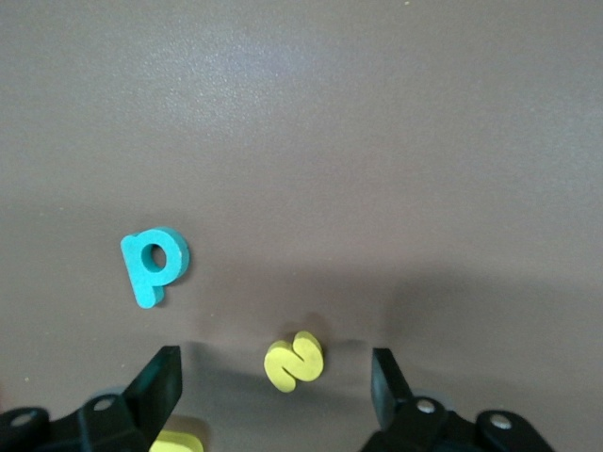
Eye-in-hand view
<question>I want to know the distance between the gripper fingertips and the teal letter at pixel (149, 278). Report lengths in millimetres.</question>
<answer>67mm</answer>
